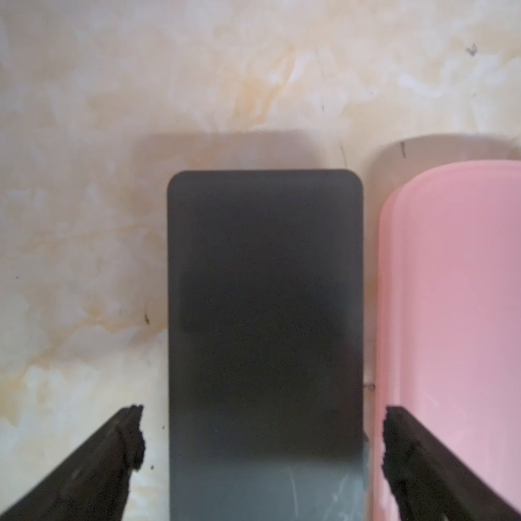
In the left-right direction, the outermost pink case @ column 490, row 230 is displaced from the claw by 8.3 cm to the right.
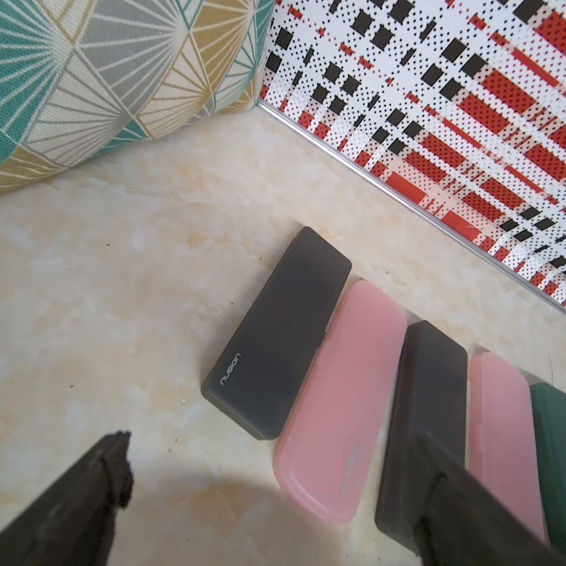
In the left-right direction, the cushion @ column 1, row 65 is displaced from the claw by 14.8 cm to the left.
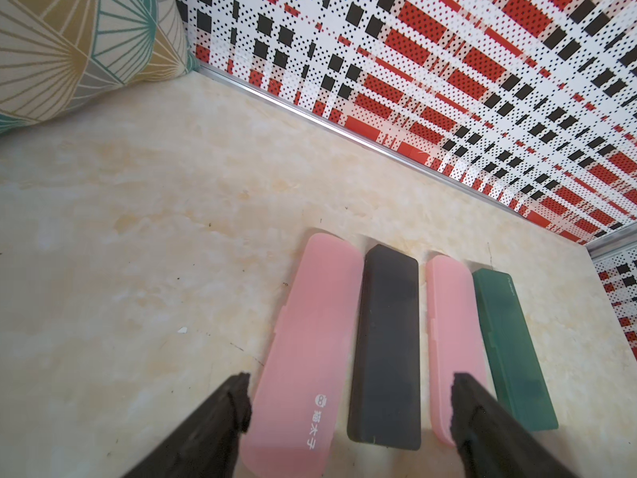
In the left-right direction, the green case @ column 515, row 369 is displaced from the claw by 21.9 cm to the right.
